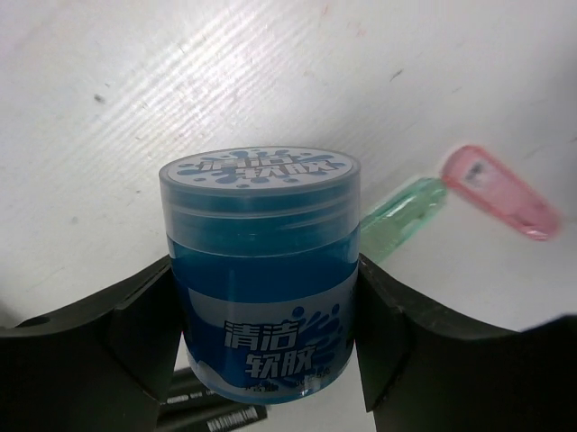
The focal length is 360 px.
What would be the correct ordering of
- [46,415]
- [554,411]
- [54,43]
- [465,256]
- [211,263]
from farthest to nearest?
[465,256] > [54,43] > [211,263] > [46,415] > [554,411]

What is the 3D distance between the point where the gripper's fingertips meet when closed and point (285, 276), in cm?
5.8

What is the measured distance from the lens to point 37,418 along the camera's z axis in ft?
0.198

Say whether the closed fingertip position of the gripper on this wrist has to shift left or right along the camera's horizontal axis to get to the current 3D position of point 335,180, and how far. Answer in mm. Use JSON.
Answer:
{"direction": "right", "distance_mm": 19}

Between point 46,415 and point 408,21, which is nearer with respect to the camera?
point 46,415

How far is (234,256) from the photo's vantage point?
8.9 cm

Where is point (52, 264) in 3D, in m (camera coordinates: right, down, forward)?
(-0.135, 0.026, 0.207)

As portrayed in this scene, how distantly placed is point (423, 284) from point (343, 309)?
0.143 meters

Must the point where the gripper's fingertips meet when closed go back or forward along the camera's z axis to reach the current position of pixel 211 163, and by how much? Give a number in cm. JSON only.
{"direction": "back", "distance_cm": 2.9}

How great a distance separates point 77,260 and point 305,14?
188mm

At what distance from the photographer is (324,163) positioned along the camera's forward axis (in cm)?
11.3

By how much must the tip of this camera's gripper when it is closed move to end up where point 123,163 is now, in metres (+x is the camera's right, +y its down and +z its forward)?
(-0.083, -0.048, 0.046)

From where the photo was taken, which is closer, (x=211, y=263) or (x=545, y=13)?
(x=211, y=263)

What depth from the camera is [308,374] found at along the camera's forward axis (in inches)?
4.08

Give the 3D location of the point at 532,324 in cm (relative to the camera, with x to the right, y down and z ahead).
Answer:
(17.6, 7.4, 24.5)

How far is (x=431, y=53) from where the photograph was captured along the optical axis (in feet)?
0.633

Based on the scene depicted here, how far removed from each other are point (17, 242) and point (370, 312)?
20.4 cm

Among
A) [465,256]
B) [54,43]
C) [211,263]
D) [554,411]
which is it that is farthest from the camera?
[465,256]

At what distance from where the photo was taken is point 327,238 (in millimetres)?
94

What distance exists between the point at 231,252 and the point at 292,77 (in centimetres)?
13.3

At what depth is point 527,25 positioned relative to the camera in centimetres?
19.3

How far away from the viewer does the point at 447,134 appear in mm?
205

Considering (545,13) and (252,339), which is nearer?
(252,339)

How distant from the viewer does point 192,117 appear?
0.192 meters

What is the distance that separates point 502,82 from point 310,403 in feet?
0.782

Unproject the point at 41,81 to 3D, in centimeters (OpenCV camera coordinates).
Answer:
(-12.5, -7.2, 18.1)

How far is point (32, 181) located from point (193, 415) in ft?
0.565
